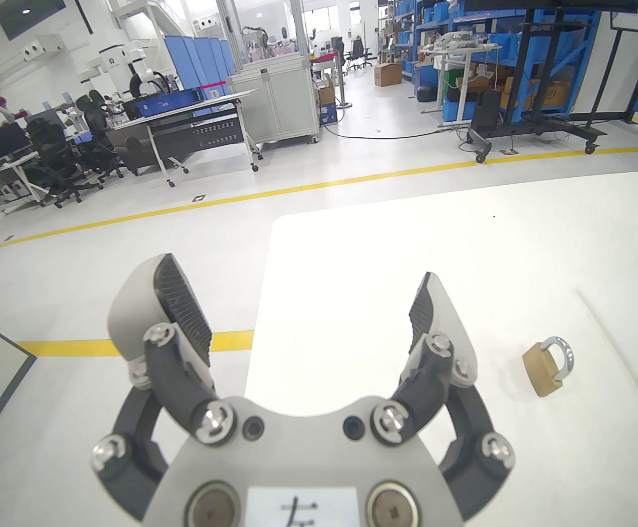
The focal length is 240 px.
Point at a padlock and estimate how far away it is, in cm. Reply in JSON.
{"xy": [547, 367], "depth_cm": 21.1}
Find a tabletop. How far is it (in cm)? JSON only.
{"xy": [373, 248], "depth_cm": 40.3}
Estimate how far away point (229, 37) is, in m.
2.43
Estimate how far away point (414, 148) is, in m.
2.34
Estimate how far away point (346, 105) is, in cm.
390.1
